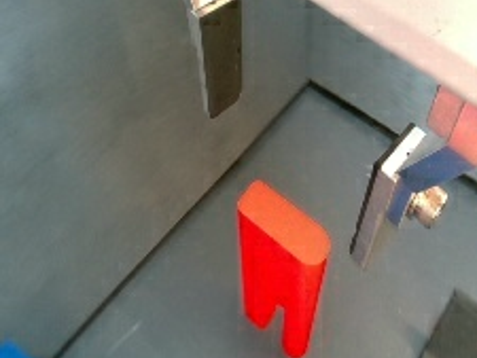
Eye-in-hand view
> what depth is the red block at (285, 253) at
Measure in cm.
17.1
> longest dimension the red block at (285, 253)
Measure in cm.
10.1
